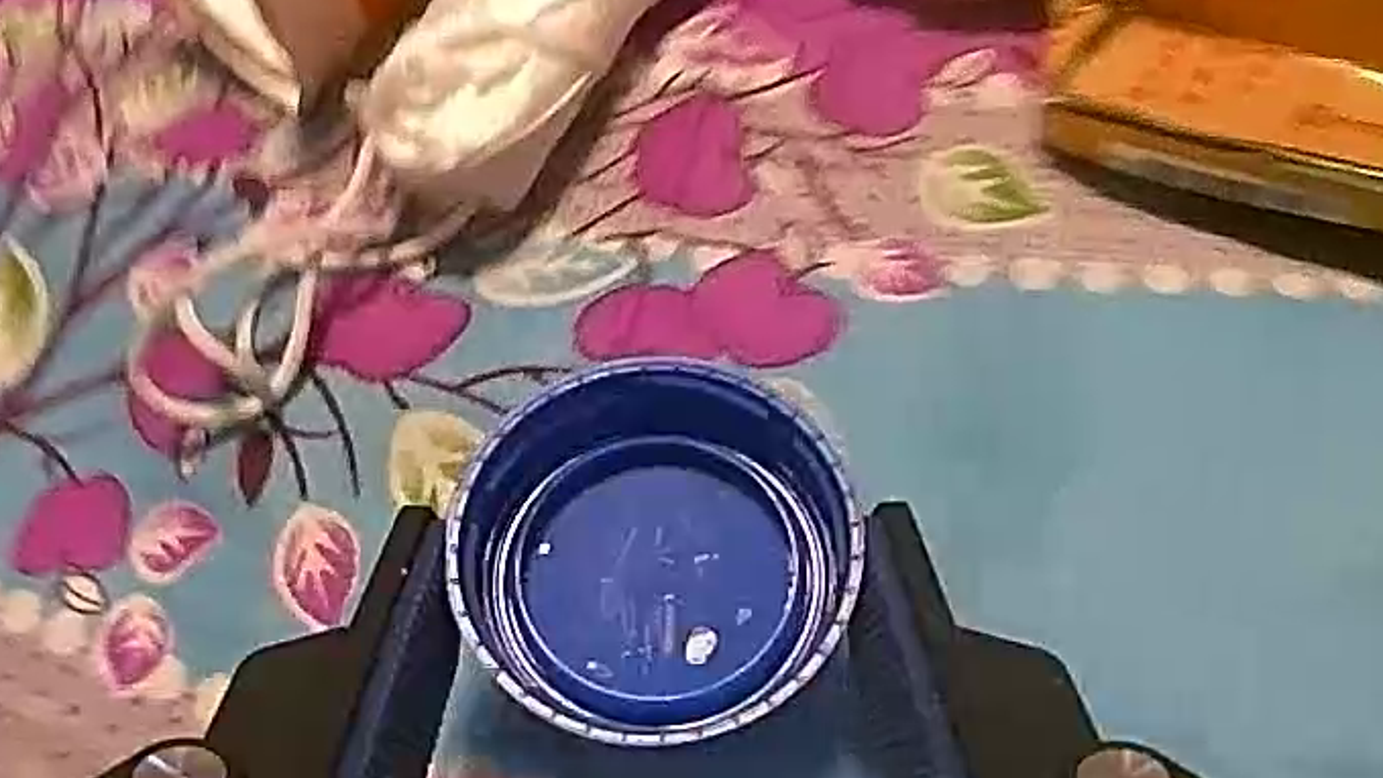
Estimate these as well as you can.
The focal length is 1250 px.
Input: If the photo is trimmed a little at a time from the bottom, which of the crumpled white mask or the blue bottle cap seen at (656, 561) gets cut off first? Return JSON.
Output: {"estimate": "the blue bottle cap"}
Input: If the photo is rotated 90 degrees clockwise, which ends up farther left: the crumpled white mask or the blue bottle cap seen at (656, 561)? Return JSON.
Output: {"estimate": "the blue bottle cap"}
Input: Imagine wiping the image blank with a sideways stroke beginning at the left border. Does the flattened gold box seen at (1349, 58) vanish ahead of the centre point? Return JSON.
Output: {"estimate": "no"}
